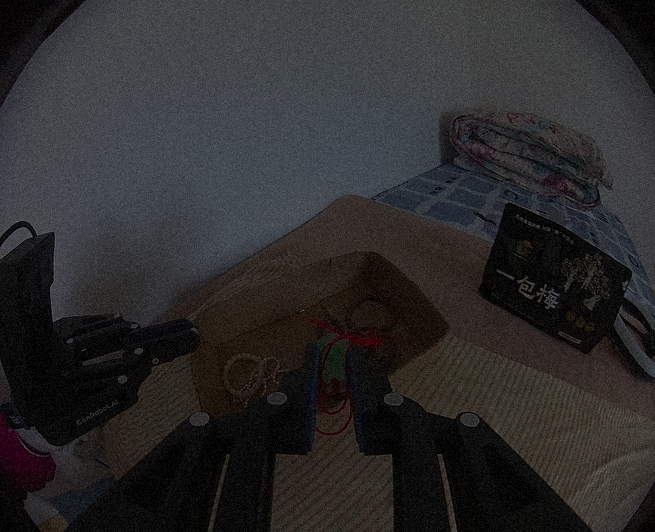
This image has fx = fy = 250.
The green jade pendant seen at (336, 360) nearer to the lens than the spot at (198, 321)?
Yep.
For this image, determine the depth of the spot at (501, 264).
30.0 cm.
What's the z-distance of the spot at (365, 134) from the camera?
57.5 cm.
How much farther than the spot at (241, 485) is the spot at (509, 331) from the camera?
24.6 cm.
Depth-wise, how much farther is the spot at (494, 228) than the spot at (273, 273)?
7.7 cm.
